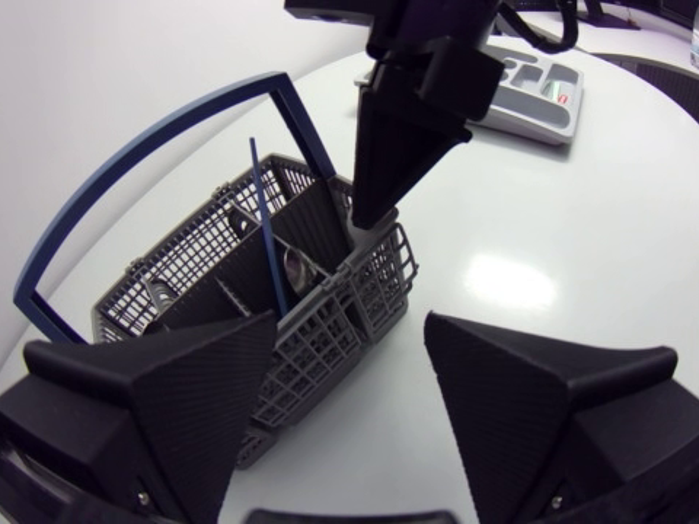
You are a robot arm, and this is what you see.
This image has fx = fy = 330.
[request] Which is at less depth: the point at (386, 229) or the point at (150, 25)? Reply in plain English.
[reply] Between the point at (386, 229) and the point at (150, 25), the one that comes first in depth is the point at (386, 229).
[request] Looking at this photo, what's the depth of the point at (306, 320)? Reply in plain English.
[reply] The z-distance from the camera to the point at (306, 320) is 182 mm.
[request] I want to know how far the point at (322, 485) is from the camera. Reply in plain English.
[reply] In camera coordinates, the point at (322, 485) has a depth of 212 mm.
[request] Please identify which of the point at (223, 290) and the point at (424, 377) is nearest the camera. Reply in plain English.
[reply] Between the point at (223, 290) and the point at (424, 377), the one closer to the camera is the point at (223, 290).
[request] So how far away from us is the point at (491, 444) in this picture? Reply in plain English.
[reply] From where the picture was taken, the point at (491, 444) is about 64 mm away.
